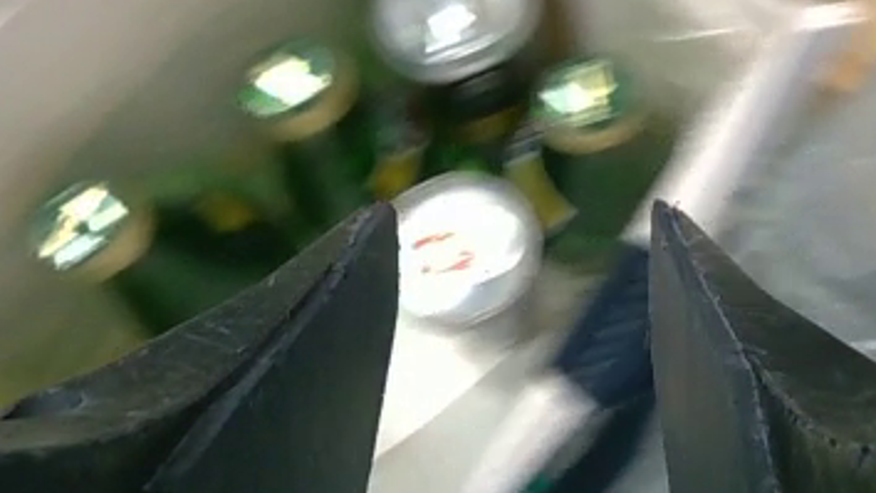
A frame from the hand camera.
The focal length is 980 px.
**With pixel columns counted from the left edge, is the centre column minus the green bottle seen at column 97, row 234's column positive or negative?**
positive

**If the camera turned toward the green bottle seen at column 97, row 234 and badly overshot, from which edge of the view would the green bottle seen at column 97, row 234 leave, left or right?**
right

